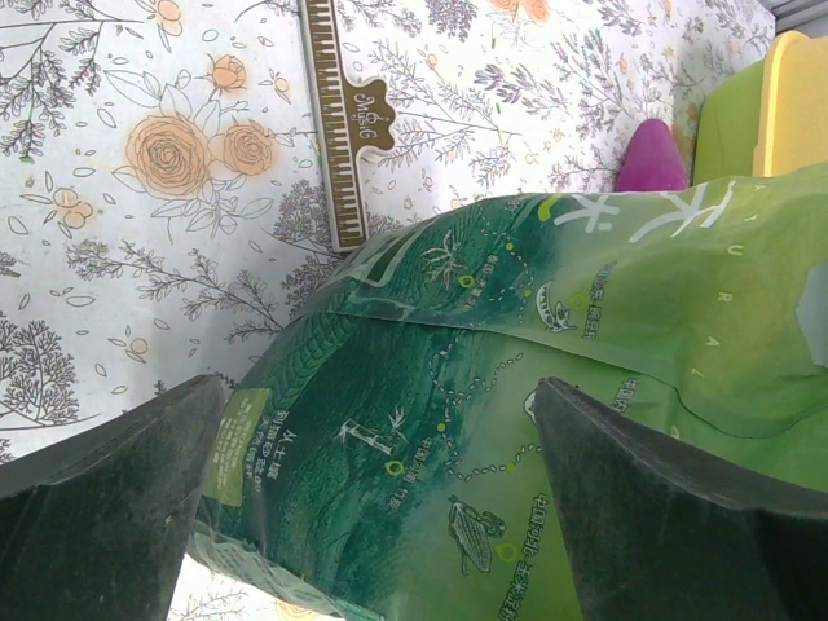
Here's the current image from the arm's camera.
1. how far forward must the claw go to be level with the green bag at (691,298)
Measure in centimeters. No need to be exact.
2 centimeters
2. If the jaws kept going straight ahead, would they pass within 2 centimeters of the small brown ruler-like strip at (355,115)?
No
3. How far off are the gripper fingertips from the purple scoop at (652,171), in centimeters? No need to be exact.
44 centimeters
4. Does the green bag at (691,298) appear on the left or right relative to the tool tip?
Right
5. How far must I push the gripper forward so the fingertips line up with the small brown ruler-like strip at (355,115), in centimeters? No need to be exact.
21 centimeters
